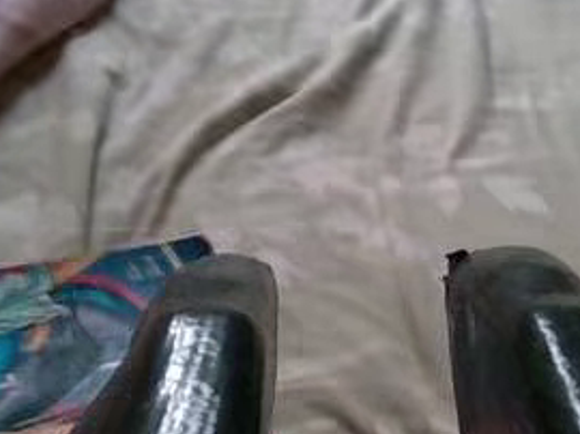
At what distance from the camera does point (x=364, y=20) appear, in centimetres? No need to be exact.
I'd say 67 centimetres.
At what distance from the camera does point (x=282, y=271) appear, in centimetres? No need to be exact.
I'd say 49 centimetres.
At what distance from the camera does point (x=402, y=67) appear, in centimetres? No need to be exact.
I'd say 63 centimetres.
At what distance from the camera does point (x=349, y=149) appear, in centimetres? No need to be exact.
I'd say 57 centimetres.
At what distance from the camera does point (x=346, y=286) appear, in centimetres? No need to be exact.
I'd say 48 centimetres.
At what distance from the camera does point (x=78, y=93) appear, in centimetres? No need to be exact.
I'd say 61 centimetres.
